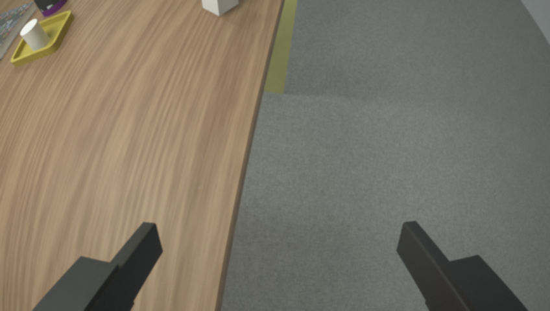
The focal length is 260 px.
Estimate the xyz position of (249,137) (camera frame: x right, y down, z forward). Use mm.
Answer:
(-23, -17, 238)

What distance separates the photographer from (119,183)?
21.2 centimetres

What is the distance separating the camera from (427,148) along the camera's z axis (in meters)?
1.321

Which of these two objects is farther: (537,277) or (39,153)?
(537,277)

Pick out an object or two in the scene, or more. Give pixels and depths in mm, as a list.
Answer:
- cylinder (35, 35): 245 mm
- tray (51, 31): 287 mm

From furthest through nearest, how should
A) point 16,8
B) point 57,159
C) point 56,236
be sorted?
point 16,8
point 57,159
point 56,236

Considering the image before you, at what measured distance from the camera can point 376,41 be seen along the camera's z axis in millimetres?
1612

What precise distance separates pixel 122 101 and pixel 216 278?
203mm

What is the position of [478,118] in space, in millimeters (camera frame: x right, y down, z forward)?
(1435, -258, 1443)

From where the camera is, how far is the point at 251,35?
28.7 centimetres

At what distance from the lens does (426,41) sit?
1.683 m

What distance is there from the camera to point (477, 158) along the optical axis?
4.344 feet

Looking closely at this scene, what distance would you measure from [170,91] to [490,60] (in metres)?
2.682

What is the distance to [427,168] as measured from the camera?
4.177 ft

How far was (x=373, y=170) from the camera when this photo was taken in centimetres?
125.1

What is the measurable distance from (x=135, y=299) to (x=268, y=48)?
0.287 m

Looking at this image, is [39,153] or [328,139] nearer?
[39,153]

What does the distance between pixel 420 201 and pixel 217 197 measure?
1.289 meters
